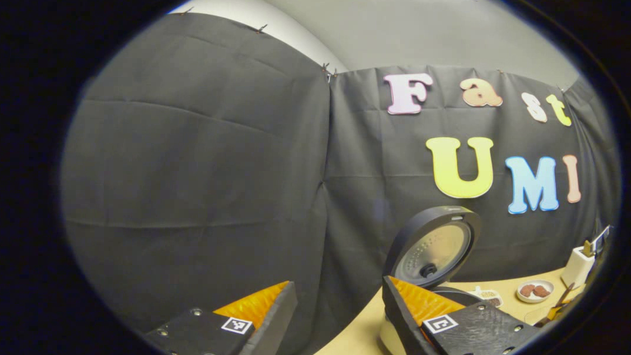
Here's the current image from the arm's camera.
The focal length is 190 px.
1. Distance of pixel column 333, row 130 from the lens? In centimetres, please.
Approx. 110.7 cm
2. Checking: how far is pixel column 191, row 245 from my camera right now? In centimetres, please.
Approx. 48.7 cm
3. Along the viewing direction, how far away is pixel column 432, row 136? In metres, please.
Approx. 0.781 m
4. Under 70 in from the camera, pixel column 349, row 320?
Yes
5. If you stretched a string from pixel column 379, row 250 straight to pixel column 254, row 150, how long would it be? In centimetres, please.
Approx. 77.2 cm
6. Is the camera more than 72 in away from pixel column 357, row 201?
No
